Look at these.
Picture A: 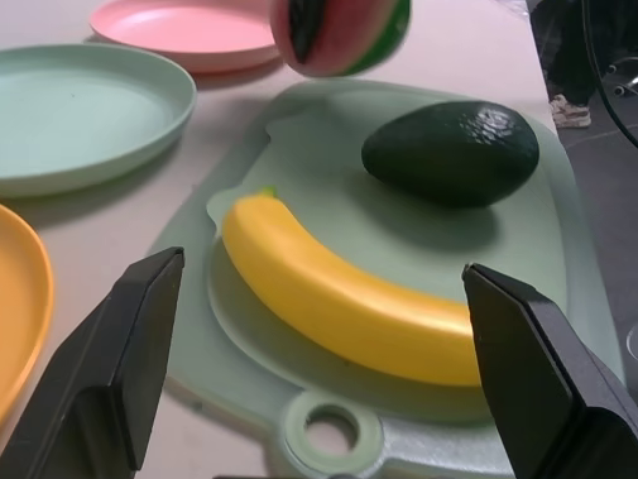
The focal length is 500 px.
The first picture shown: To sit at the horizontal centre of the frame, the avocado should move left.
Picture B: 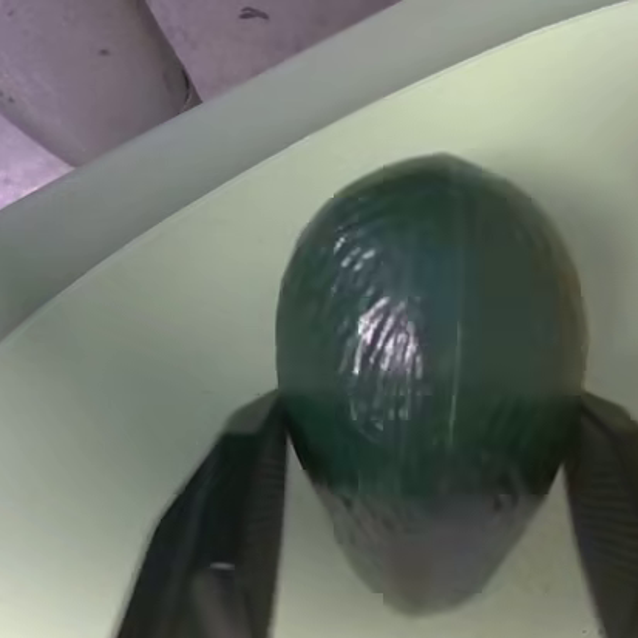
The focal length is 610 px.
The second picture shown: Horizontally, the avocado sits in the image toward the right.
